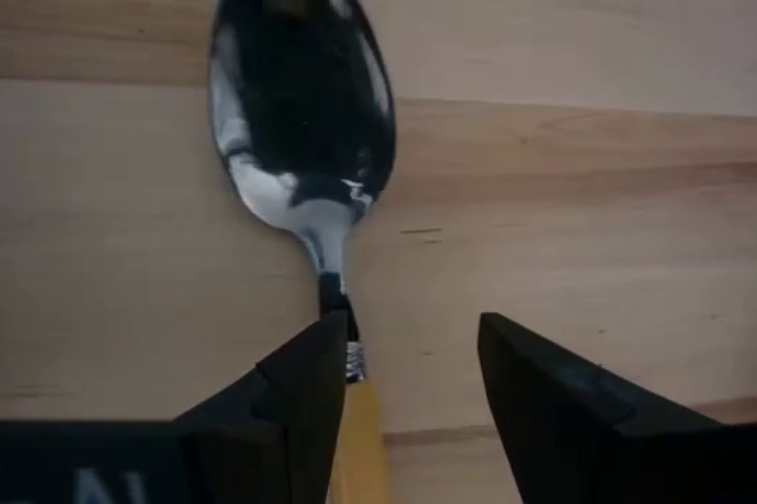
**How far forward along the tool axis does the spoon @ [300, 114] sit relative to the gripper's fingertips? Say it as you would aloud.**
Two centimetres.

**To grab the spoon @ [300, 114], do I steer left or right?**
Left.

